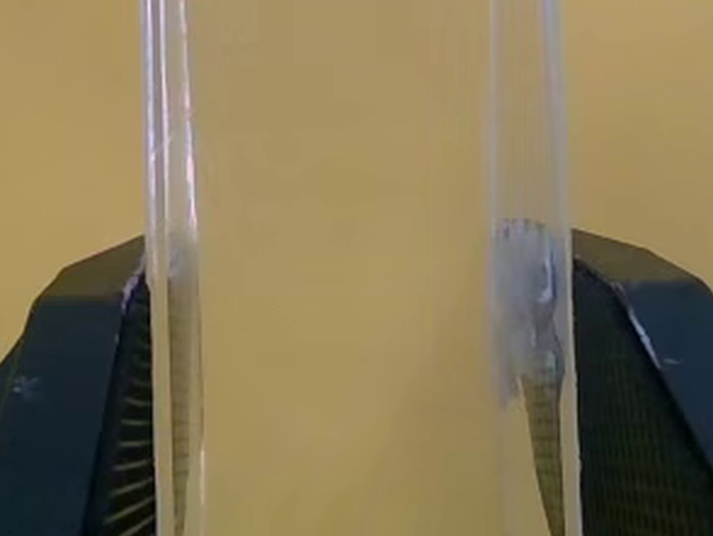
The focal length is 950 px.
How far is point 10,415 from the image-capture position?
0.065m

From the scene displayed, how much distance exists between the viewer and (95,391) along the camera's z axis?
67 mm

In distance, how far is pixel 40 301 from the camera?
0.245ft

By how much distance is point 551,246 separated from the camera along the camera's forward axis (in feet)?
0.281

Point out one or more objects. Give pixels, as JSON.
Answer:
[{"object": "clear cover", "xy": [348, 275]}]

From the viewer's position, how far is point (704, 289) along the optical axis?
7.8 cm

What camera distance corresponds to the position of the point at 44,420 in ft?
0.211

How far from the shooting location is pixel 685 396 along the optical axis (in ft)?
0.226
